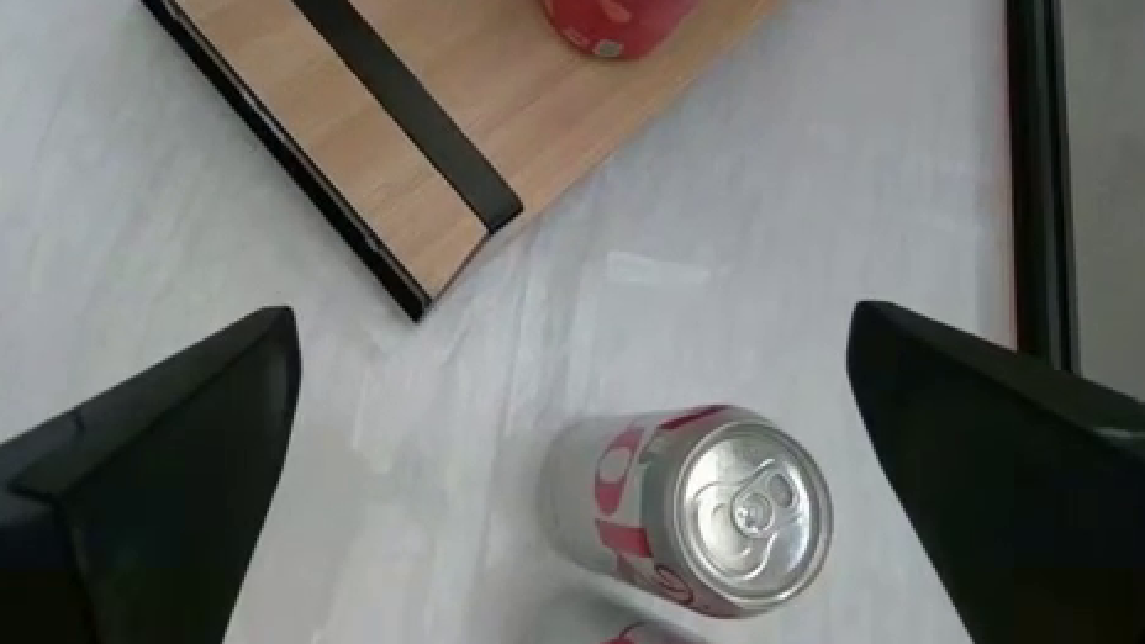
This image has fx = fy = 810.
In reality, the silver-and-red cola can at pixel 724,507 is 7 cm wide.
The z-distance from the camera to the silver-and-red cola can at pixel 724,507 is 25 cm.
